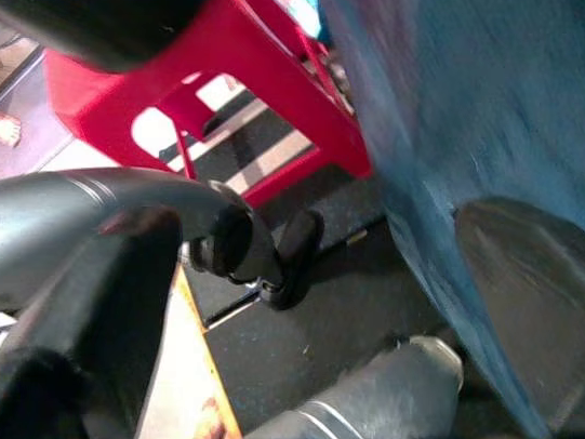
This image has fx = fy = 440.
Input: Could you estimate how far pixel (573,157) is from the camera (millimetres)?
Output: 129mm
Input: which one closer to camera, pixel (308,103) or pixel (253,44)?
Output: pixel (253,44)
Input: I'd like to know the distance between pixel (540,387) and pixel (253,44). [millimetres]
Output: 466mm
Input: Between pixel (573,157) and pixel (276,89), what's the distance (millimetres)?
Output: 440mm
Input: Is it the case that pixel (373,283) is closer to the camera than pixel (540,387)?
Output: nope
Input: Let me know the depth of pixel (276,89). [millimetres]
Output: 534mm
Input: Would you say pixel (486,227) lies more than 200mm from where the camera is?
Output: nope
